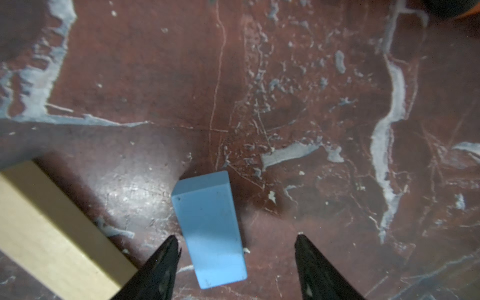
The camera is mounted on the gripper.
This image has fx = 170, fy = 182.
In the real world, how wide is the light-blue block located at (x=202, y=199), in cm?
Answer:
2.9 cm
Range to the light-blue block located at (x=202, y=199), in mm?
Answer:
82 mm
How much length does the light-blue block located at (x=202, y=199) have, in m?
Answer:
0.063 m
